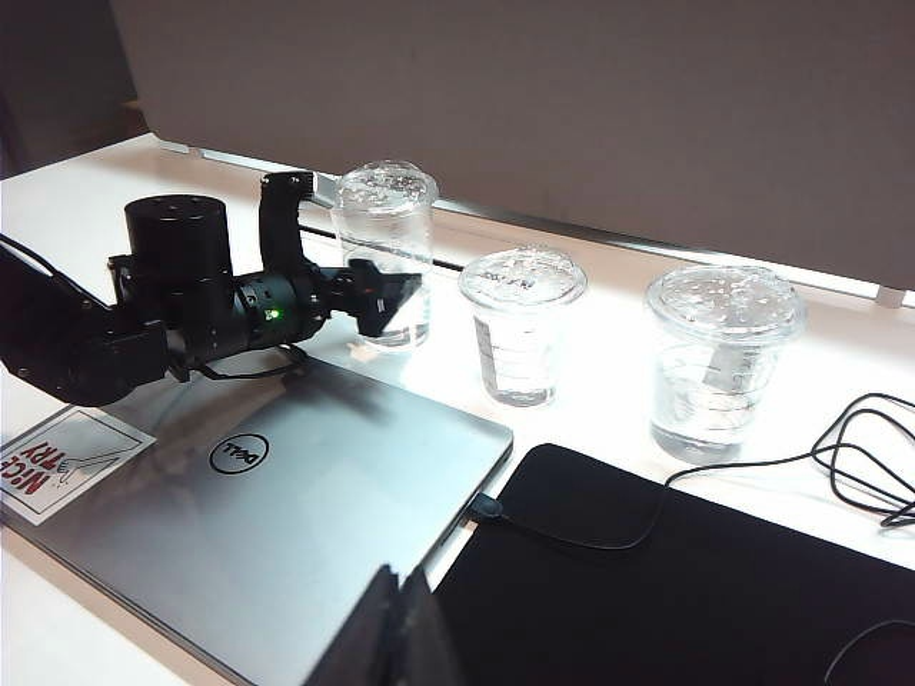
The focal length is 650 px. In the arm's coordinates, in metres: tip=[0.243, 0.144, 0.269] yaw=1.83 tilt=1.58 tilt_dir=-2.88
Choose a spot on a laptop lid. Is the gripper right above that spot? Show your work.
Laptop lid: pixel (273, 486)
Spot straight below the gripper: below the picture
Offset right in the picture ≈ -0.126 m
Offset up in the picture ≈ 0.256 m
Picture right, in the arm's axes = (cos(yaw), sin(yaw)) = (cos(1.83), sin(1.83)) = (-0.256, 0.967)
Picture up, in the arm's axes = (-sin(yaw), cos(yaw)) = (-0.967, -0.256)
Move = offset right × picture right + offset up × picture up = -0.126 × (-0.256, 0.967) + 0.256 × (-0.967, -0.256) = (-0.215, -0.187) m
Goal = tip + move = (0.243, 0.144) + (-0.215, -0.187) = (0.028, -0.043) m
Distance to move = √((-0.215)² + (-0.187)²) = 0.285 m
Lined up (within 0.02 m)? 0.285 ≥ 0.02, so no
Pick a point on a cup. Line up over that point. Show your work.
Cup: pixel (389, 215)
Spot straight below the gripper: below the picture
Offset right in the picture ≈ -0.058 m
Offset up in the picture ≈ 0.399 m
Picture right, in the arm's axes = (cos(yaw), sin(yaw)) = (cos(1.83), sin(1.83)) = (-0.256, 0.967)
Picture up, in the arm's axes = (-sin(yaw), cos(yaw)) = (-0.967, -0.256)
Move = offset right × picture right + offset up × picture up = -0.058 × (-0.256, 0.967) + 0.399 × (-0.967, -0.256) = (-0.371, -0.158) m
Goal = tip + move = (0.243, 0.144) + (-0.371, -0.158) = (-0.128, -0.014) m
Distance to move = √((-0.371)² + (-0.158)²) = 0.403 m
Already lined up (within 0.02 m)? 0.403 ≥ 0.02, so no
